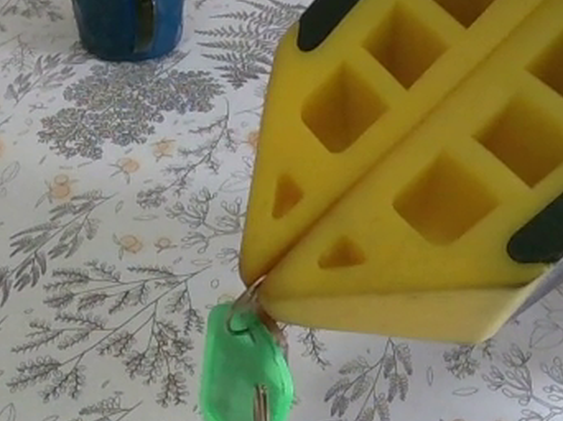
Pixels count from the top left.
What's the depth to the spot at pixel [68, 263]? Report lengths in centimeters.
34.8 cm
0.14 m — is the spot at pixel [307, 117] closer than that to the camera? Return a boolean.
true
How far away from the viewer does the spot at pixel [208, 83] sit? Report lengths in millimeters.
493 mm
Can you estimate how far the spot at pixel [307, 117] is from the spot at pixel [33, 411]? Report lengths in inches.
9.6 in
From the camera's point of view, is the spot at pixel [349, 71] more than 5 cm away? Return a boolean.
true
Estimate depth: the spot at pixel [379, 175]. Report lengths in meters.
0.089 m
